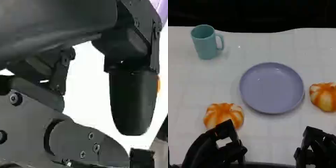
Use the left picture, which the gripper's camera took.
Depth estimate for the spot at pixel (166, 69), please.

61.3 centimeters

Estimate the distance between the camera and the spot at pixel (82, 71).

32.4 centimeters

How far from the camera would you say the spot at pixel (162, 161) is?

334.5 centimeters

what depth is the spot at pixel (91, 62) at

33.3 centimeters

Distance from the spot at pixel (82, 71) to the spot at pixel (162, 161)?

335.7 centimeters

